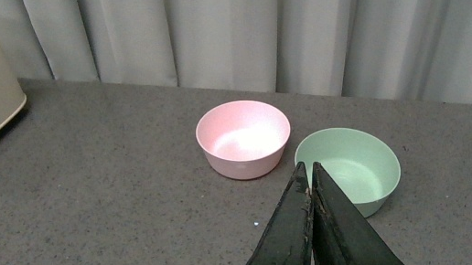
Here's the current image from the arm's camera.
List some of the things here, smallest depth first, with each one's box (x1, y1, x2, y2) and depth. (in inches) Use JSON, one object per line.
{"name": "green bowl", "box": [295, 128, 401, 217], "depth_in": 17.9}
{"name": "pink bowl", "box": [196, 101, 290, 180], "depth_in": 20.0}

